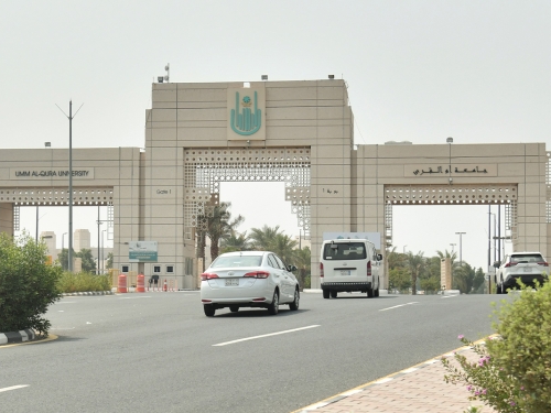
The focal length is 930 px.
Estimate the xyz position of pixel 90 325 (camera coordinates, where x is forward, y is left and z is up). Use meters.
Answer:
(19.55, 3.90, -2.52)

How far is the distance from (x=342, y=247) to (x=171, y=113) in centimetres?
3319

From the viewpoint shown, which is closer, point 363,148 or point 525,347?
point 525,347

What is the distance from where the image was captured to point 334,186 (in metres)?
62.2

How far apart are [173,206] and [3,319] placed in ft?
155

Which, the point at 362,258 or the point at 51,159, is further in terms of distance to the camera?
the point at 51,159

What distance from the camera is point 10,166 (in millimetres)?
63974

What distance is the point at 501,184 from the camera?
2425 inches

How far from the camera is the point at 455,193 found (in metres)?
61.7

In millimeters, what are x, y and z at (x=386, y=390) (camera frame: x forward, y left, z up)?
(9730, -1159, -1927)

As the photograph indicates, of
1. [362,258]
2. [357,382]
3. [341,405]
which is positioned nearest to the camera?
[341,405]

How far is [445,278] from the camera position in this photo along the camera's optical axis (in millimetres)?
75347

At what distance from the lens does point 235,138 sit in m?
62.3

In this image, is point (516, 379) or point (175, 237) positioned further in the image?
point (175, 237)

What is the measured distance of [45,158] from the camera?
6376 cm

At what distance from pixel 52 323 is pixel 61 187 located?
44.5 m

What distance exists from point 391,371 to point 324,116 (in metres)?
51.9

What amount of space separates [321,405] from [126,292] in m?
45.2

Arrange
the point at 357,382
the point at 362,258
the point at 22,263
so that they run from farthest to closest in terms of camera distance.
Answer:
1. the point at 362,258
2. the point at 22,263
3. the point at 357,382

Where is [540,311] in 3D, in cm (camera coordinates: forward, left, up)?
(561, -160, -63)

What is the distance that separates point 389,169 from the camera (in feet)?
202

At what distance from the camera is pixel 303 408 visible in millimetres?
8747

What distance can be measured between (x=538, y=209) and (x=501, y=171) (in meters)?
3.42
